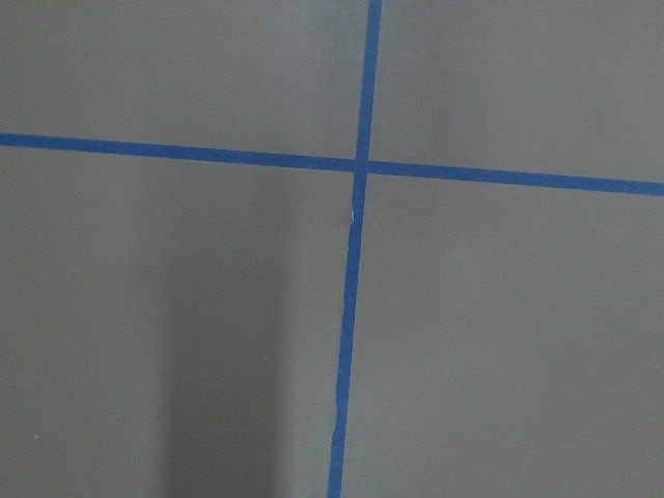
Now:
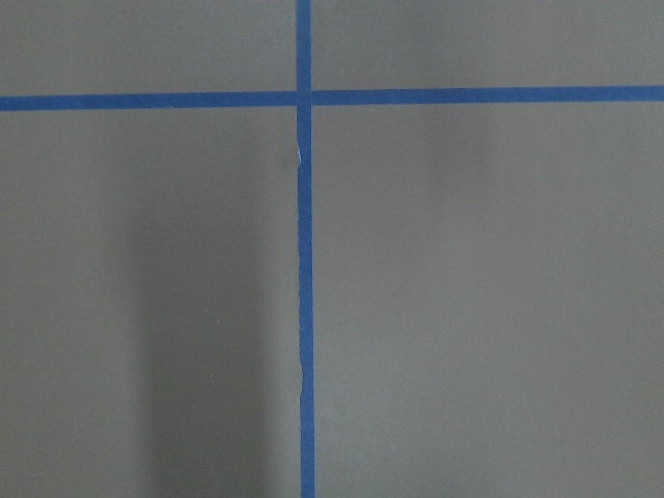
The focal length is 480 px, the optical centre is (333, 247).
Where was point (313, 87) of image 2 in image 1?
[370, 158]
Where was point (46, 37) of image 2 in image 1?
[141, 93]
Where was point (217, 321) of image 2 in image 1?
[263, 357]
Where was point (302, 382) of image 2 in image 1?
[335, 422]
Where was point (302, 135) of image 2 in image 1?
[357, 198]
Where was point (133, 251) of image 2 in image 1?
[194, 287]
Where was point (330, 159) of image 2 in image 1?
[379, 221]
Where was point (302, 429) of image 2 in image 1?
[331, 467]
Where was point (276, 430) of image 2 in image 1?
[307, 466]
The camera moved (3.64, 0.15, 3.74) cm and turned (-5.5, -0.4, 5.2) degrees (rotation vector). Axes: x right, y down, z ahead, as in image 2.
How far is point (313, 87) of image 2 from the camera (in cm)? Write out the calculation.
Same point in image 1: (370, 158)
Lens distortion: small
With the camera's turn undone = (370, 158) rotated by (5.5, 0.4, -5.2) degrees = (364, 106)
Parallax in x = 364 - 313 = 51 px
Pixels from centre = 364 - 333 = 31 px
Depth = (focal length * move right - pixels from centre * move ahead) / parallax = (480 * 3.64 - 31 * 3.74) / 51 = (1747.2 - 115.94) / 51 = 1631.26 / 51 = 32.0 cm
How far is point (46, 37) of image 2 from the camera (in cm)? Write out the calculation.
Same point in image 1: (141, 93)
Lens distortion: small
With the camera's turn undone = (141, 93) rotated by (5.5, 0.4, -5.2) degrees = (123, 60)
Parallax in x = 123 - 46 = 77 px
Pixels from centre = 123 - 333 = -210 px
Depth = (focal length * move right - pixels from centre * move ahead) / parallax = (480 * 3.64 - (-210) * 3.74) / 77 = (1747.2 - (-785.4)) / 77 = 2532.6 / 77 = 32.9 cm
